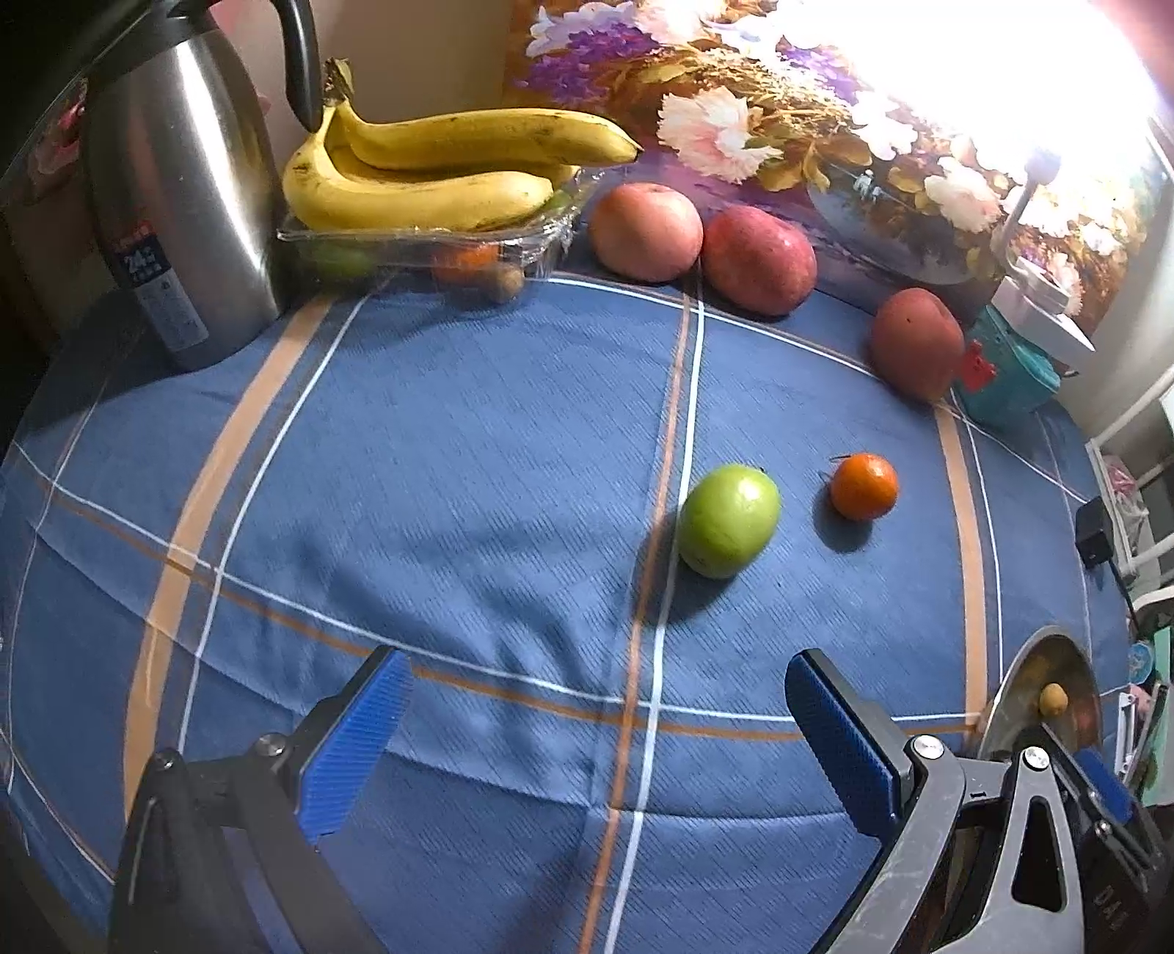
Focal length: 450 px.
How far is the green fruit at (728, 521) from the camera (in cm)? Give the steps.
Physical size ≈ 3.6 cm
Endpoints: (693, 488), (760, 551)
Size in pixels = √((760 − 693)² + (551 − 488)²) = 92 px
Depth = focal length × physical size / size in pixels = 450 × 3.6 / 92 = 17.6 cm
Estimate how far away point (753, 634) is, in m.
0.176
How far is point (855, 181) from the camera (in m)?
0.212
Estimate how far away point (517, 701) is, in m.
0.154
